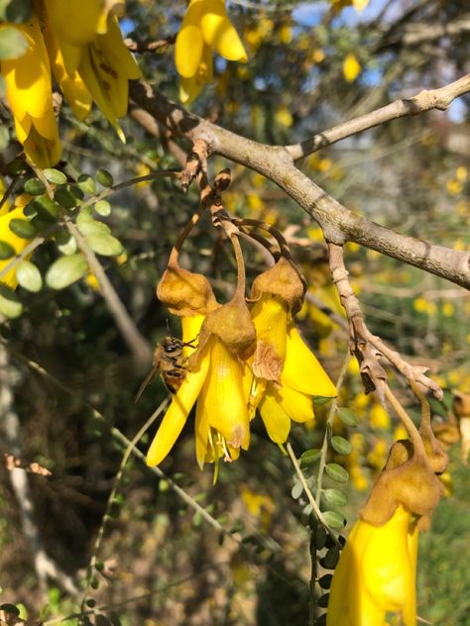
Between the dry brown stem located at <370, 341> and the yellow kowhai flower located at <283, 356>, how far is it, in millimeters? 22
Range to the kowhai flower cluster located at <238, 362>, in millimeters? 197
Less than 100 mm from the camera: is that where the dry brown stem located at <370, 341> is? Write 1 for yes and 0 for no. 0
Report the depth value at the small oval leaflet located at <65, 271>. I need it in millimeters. 184
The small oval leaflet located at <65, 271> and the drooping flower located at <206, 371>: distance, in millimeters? 38
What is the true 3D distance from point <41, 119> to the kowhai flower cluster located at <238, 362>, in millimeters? 64
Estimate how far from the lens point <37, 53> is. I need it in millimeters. 179
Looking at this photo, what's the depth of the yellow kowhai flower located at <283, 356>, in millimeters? 202
